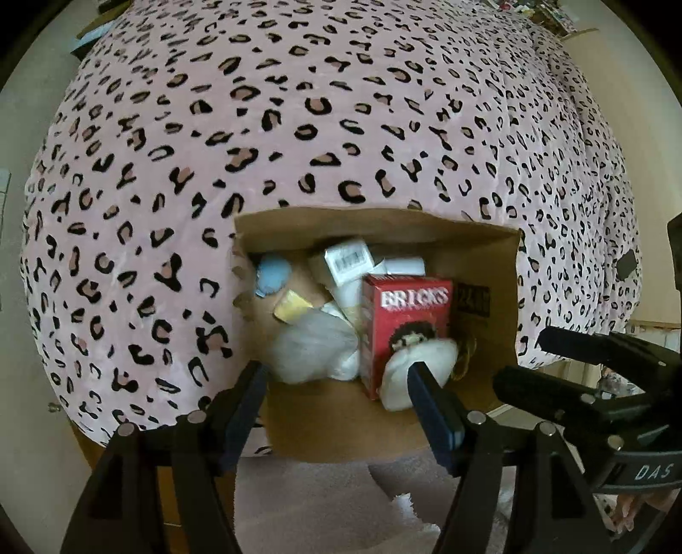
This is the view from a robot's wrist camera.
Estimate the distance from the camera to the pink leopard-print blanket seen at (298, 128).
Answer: 27.8 cm.
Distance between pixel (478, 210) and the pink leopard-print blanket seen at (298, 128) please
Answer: It comes to 26.6 cm.
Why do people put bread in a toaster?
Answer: People toast bread to make it warm, crisp and browned.
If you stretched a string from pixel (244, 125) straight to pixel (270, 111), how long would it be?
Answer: Looks like 3.9 cm.
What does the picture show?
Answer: It shows a black gripper over an open cardboard box of small items on leopard-print fabric.
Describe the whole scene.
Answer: An open cardboard box holding a red box, some white items and a few other small things sits on a pink leopard-print fabric. Black gripper fingers reach in from the bottom of the view. More black equipment is visible on the right.
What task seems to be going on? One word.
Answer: Packing
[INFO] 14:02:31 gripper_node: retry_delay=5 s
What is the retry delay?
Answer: 5 s
